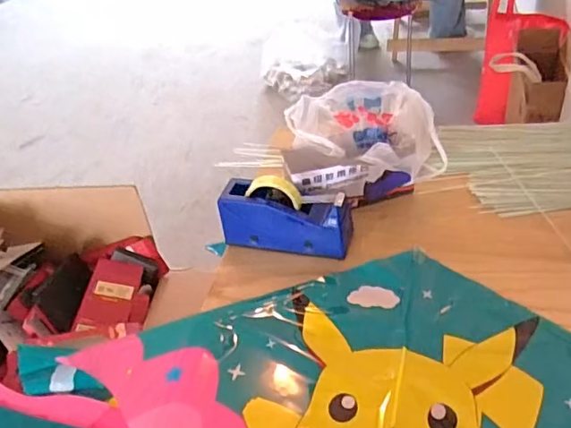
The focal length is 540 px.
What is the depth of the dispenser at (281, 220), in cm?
86.7
